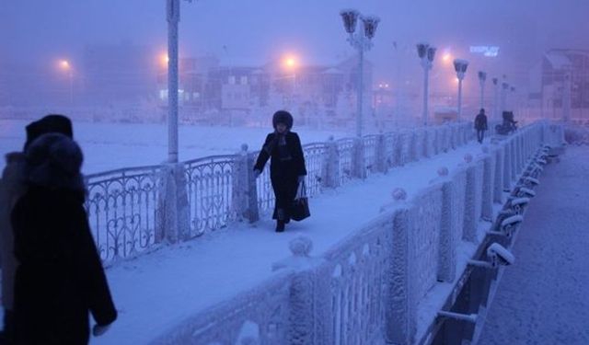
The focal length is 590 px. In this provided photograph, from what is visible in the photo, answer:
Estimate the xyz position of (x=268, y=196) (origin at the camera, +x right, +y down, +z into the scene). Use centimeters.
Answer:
(-43, 40, 976)

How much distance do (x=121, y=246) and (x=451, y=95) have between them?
65.1 m

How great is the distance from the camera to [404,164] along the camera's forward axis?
1833 cm

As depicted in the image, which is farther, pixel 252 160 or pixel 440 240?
pixel 252 160

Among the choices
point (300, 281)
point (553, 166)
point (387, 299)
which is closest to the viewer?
point (300, 281)

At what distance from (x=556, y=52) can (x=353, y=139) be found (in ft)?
206

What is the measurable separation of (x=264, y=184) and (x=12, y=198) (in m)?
7.20

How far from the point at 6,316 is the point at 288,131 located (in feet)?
19.1

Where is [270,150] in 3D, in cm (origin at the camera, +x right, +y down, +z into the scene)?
(-34, -30, 811)

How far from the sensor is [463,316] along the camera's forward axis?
5.55 meters

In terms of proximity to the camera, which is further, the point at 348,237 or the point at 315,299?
the point at 348,237

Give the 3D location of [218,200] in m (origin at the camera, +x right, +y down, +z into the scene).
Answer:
(-1.08, 0.39, 8.36)

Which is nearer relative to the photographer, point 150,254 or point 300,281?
point 300,281

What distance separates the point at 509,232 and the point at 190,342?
8893mm

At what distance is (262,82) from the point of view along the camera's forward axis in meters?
62.0

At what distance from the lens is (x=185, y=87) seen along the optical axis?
64.0 metres

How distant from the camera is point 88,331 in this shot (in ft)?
8.62

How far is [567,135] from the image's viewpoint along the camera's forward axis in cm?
4928

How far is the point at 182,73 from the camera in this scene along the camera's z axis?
2630 inches

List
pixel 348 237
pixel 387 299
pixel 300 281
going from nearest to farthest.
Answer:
pixel 300 281 < pixel 348 237 < pixel 387 299

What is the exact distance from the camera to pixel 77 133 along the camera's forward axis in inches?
1540

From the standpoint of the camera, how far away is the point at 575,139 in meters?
49.1

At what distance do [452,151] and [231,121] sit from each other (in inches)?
993
